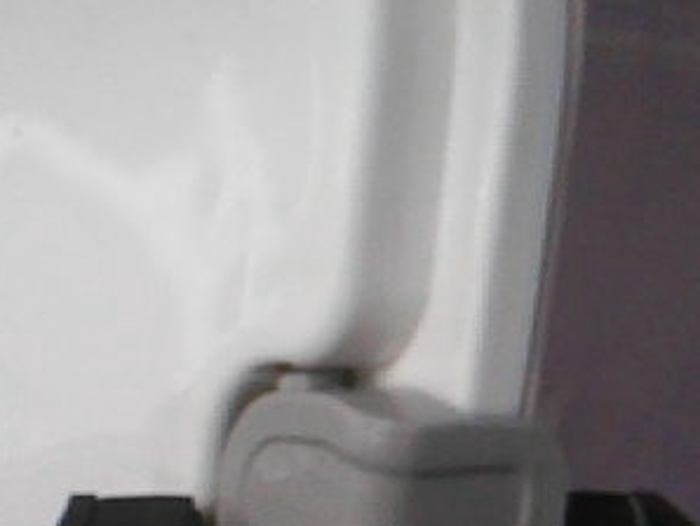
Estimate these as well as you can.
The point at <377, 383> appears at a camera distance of 116 millimeters.
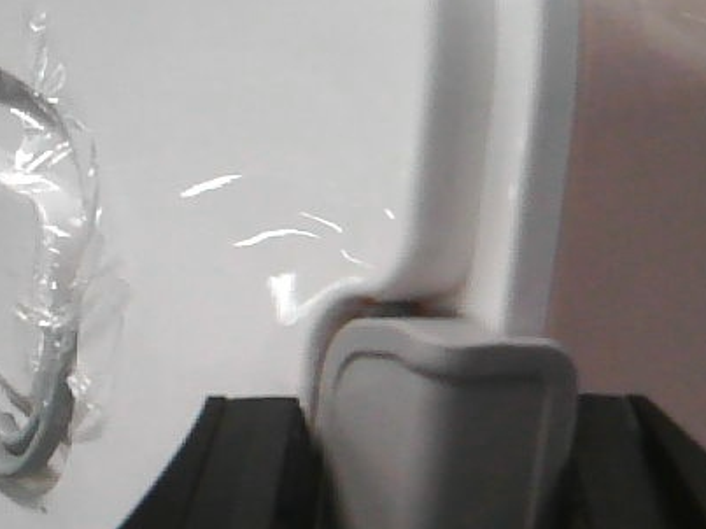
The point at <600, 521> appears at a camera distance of 90 millimeters.
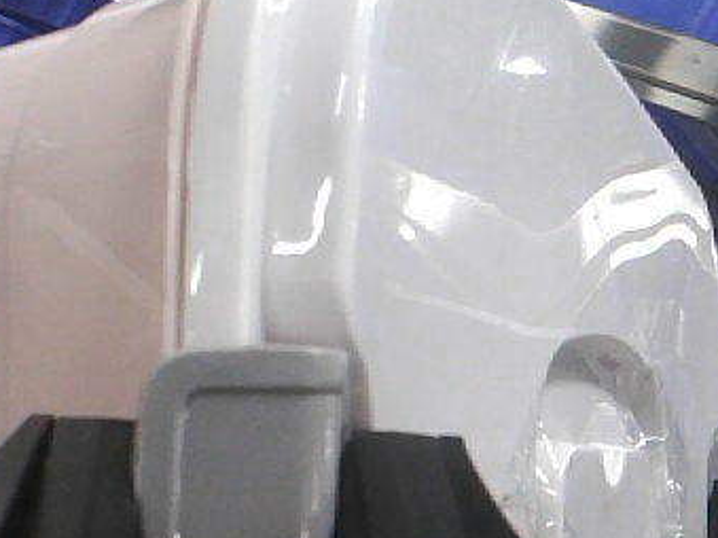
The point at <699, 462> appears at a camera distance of 296 millimeters.
